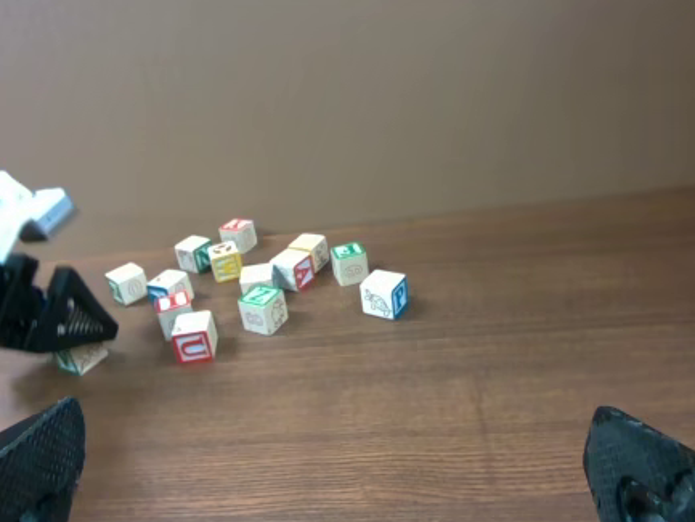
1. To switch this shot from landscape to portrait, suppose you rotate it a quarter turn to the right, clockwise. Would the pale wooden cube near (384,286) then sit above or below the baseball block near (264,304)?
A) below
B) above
A
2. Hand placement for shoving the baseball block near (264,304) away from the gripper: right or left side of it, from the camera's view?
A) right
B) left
A
